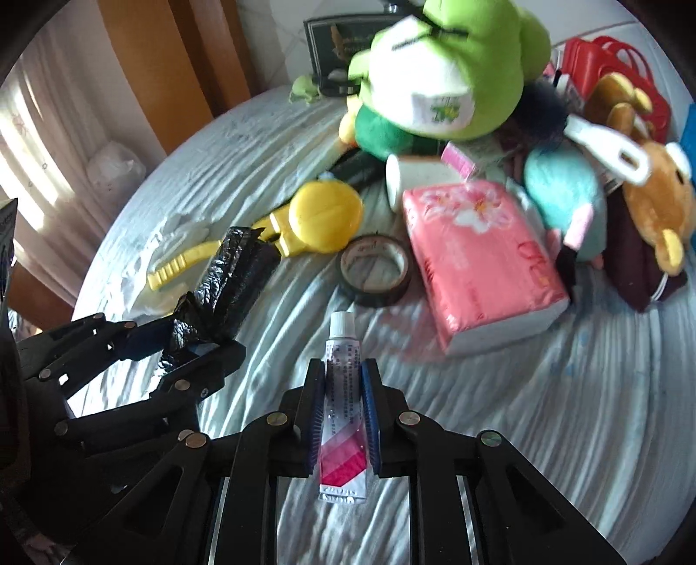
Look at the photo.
straight-line distance the surface at column 286, row 166 to the surface at column 332, row 181 = 6 inches
nearer the camera, the surface at column 172, row 418 or the surface at column 285, row 81 = The surface at column 172, row 418
the surface at column 286, row 166 range from camera = 11 inches
true distance the surface at column 231, row 304 to the surface at column 420, row 170 = 6 inches
far object the surface at column 332, row 181 vs the surface at column 231, row 304 = The surface at column 332, row 181
the surface at column 486, row 299 distance from viewpoint = 5 inches
distance from the surface at column 172, row 418 to the surface at column 285, row 81 = 31 inches
